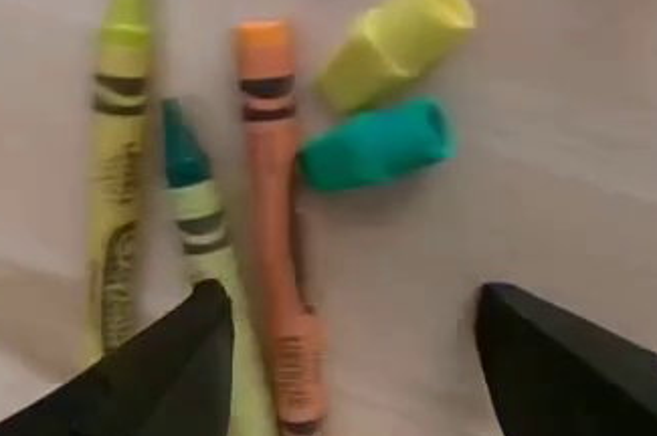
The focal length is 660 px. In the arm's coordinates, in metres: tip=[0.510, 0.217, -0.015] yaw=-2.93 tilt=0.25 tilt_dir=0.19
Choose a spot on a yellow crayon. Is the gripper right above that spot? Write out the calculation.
Yellow crayon: at (122, 77)
Spot straight below the gripper: (370, 310)
Error right in the image ≈ -0.030 m
Error up in the image ≈ 0.040 m
Image right, in the arm's axes = (cos(yaw), sin(yaw)) = (cos(-2.93), sin(-2.93)) = (-0.978, -0.210)
Image up, in the arm's axes = (-sin(yaw), cos(yaw)) = (0.210, -0.978)
Move = error right × image right + error up × image up = -0.030 × (-0.978, -0.210) + 0.040 × (0.210, -0.978) = (0.038, -0.033) m
Target = tip + move = (0.510, 0.217) + (0.038, -0.033) = (0.548, 0.184) m
Length of the move = √(0.038² + (-0.033)²) = 0.050 m
Lined up (within 0.02 m)? 0.050 ≥ 0.02, so no
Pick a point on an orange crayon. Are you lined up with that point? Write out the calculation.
Orange crayon: at (265, 63)
Spot straight below the gripper: (370, 310)
Error right in the image ≈ -0.011 m
Error up in the image ≈ 0.042 m
Image right, in the arm's axes = (cos(yaw), sin(yaw)) = (cos(-2.93), sin(-2.93)) = (-0.978, -0.210)
Image up, in the arm's axes = (-sin(yaw), cos(yaw)) = (0.210, -0.978)
Move = error right × image right + error up × image up = -0.011 × (-0.978, -0.210) + 0.042 × (0.210, -0.978) = (0.020, -0.039) m
Target = tip + move = (0.510, 0.217) + (0.020, -0.039) = (0.530, 0.178) m
Length of the move = √(0.020² + (-0.039)²) = 0.044 m
Lined up (within 0.02 m)? 0.044 ≥ 0.02, so no
